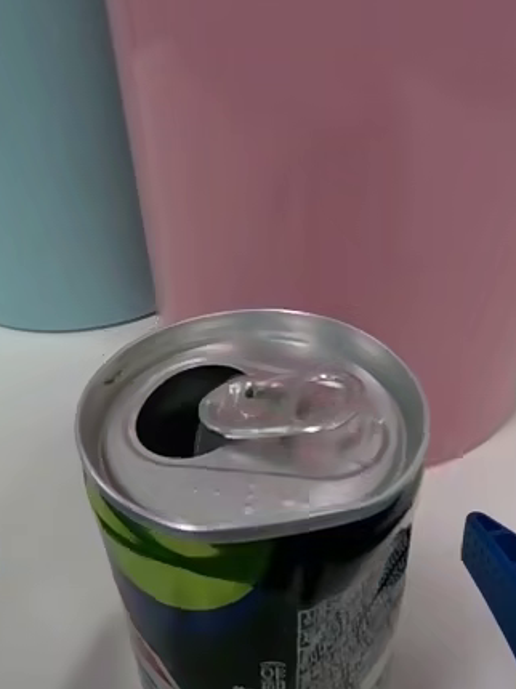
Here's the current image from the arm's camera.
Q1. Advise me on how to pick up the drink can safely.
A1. Grip it gently around its sides and keep it upright, since it may still hold liquid and its thin walls could crush.

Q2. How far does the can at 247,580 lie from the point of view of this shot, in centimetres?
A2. 7.8 centimetres

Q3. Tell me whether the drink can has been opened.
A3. Yes, the drink can has been opened.

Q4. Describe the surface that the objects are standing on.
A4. The objects are standing on a plain white surface.

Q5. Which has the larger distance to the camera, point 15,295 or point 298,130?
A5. point 15,295

